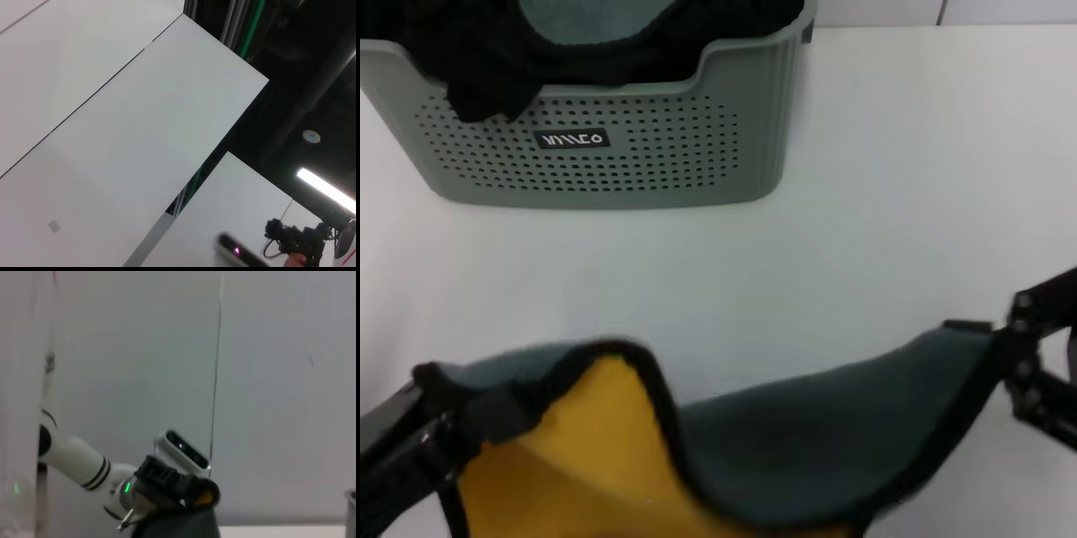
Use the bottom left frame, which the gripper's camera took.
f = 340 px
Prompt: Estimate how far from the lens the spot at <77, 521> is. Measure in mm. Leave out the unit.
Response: 797

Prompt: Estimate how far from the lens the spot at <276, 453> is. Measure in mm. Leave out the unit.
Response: 807

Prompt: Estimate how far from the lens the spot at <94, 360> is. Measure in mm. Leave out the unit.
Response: 743

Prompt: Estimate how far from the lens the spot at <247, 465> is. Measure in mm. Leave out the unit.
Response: 805

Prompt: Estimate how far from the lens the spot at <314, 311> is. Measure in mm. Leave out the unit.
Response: 781

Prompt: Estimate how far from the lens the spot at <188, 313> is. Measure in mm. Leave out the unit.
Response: 747

